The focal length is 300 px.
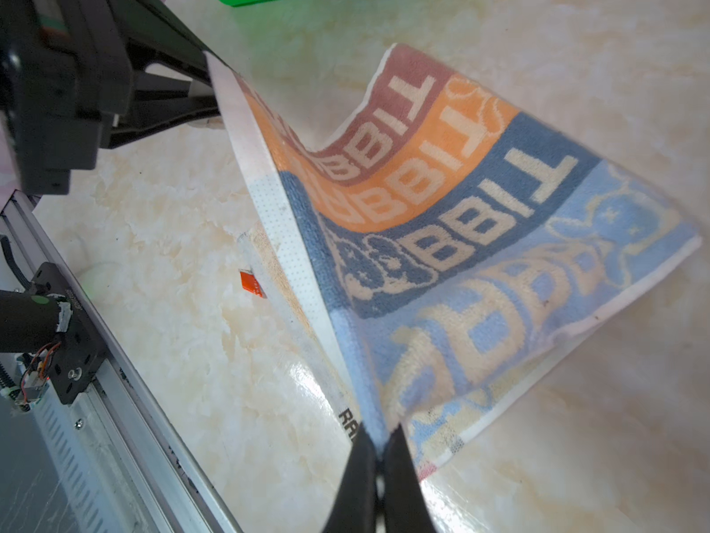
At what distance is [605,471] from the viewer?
15.7 centimetres

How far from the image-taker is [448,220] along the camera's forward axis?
0.705ft

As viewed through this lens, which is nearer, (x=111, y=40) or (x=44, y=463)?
(x=111, y=40)

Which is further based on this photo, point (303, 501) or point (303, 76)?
point (303, 76)

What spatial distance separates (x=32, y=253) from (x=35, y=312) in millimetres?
189

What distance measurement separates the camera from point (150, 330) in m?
0.34

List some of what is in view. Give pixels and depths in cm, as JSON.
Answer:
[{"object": "red tag", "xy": [252, 285], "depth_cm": 29.2}]

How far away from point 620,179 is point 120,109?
0.26 m

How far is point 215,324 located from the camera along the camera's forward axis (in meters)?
0.30

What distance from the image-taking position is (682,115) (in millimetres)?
178

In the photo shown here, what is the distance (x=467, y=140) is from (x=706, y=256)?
16.0 centimetres

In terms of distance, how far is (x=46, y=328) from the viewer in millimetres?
359

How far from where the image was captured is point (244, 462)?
0.835 feet

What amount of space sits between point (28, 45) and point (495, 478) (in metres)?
0.27

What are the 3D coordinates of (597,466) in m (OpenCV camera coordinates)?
(0.139, 0.107, 0.159)

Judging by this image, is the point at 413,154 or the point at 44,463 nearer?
the point at 413,154

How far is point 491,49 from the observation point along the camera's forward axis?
24.6 centimetres

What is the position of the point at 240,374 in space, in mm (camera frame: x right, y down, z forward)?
(-101, 91, 277)
